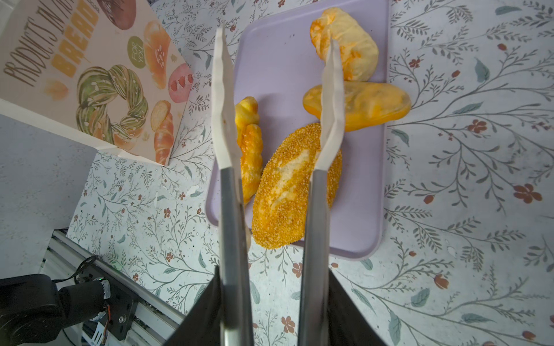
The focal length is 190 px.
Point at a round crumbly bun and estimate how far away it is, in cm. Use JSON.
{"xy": [281, 195], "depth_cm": 21.9}
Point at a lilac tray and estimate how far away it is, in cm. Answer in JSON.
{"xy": [278, 64], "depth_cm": 35.3}
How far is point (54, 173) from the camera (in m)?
0.53
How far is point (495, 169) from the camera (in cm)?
20.5
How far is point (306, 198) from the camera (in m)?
0.21
